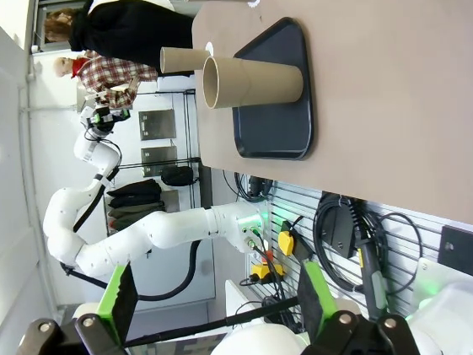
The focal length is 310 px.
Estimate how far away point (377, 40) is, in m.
0.313
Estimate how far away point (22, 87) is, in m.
3.608
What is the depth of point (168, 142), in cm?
446.0
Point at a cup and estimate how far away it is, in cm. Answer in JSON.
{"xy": [236, 82], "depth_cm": 44.2}
